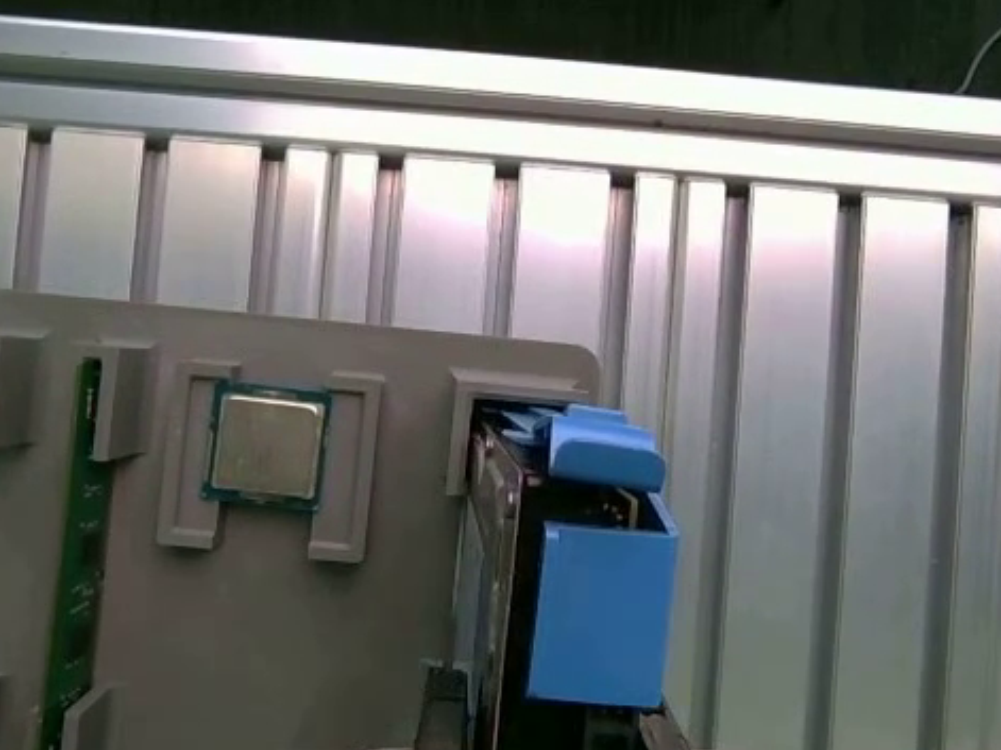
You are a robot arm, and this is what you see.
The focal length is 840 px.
What's the small square chip's width? Give it in cm. Roughly is fine. Answer: 3 cm.
What's the depth of the small square chip in this frame? Give it in cm. Roughly is fine. Answer: 26 cm.
